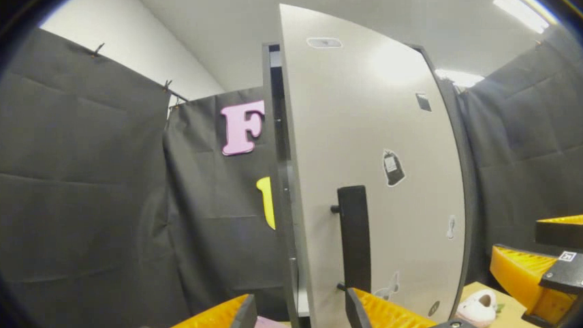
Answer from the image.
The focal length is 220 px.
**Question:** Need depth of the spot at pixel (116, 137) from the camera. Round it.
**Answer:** I'd say 81 cm.

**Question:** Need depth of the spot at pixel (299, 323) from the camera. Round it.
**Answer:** I'd say 35 cm.

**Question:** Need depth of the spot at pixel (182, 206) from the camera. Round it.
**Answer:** I'd say 104 cm.

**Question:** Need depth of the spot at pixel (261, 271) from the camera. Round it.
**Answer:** I'd say 94 cm.

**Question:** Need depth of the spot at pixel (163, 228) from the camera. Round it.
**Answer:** I'd say 96 cm.

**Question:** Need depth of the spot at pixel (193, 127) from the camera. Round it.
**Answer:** I'd say 123 cm.

